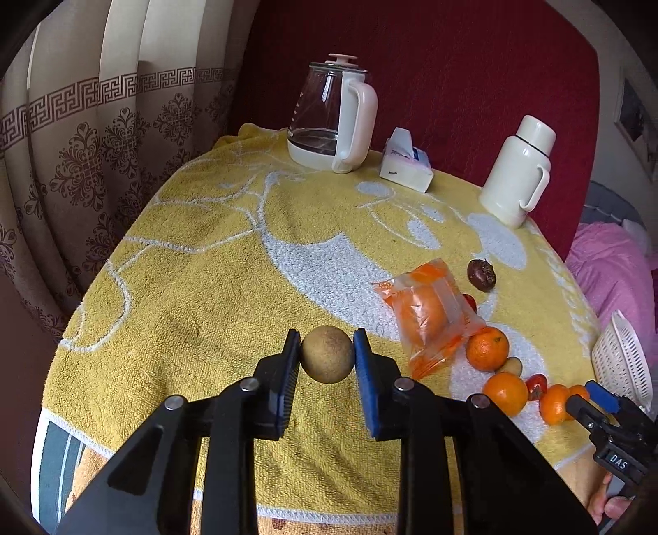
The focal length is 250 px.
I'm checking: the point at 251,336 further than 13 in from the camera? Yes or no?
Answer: no
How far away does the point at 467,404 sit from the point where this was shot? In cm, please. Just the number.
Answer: 6.5
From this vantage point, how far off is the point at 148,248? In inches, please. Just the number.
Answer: 8.0
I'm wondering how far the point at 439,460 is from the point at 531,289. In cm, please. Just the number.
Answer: 37.2
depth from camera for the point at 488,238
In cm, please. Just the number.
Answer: 35.1
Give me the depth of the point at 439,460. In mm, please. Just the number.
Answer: 44
